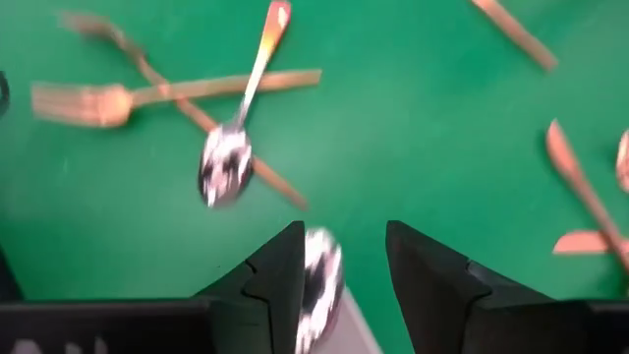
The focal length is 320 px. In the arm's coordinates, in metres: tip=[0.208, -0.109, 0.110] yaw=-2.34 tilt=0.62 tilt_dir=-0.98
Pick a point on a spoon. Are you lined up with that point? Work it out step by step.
Spoon: at (226, 157)
Going straight down, the gripper lands at: (308, 249)
Gap right in the picture ≈ -0.060 m
Gap up in the picture ≈ 0.063 m
Picture right, in the arm's axes = (cos(yaw), sin(yaw)) = (cos(-2.34), sin(-2.34)) = (-0.696, -0.718)
Picture up, in the arm's axes = (-sin(yaw), cos(yaw)) = (0.718, -0.696)
Move = gap right × picture right + gap up × picture up = -0.060 × (-0.696, -0.718) + 0.063 × (0.718, -0.696) = (0.087, -0.001) m
Goal = tip + move = (0.208, -0.109) + (0.087, -0.001) = (0.295, -0.110) m
Length of the move = √(0.087² + (-0.001)²) = 0.087 m
Lined up (within 0.02 m)? 0.087 ≥ 0.02, so no
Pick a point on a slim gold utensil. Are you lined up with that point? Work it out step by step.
Slim gold utensil: at (92, 106)
Going straight down, the gripper lands at: (308, 249)
Gap right in the picture ≈ -0.154 m
Gap up in the picture ≈ 0.097 m
Picture right, in the arm's axes = (cos(yaw), sin(yaw)) = (cos(-2.34), sin(-2.34)) = (-0.696, -0.718)
Picture up, in the arm's axes = (-sin(yaw), cos(yaw)) = (0.718, -0.696)
Move = gap right × picture right + gap up × picture up = -0.154 × (-0.696, -0.718) + 0.097 × (0.718, -0.696) = (0.177, 0.043) m
Goal = tip + move = (0.208, -0.109) + (0.177, 0.043) = (0.385, -0.066) m
Length of the move = √(0.177² + 0.043²) = 0.182 m
Lined up (within 0.02 m)? 0.182 ≥ 0.02, so no
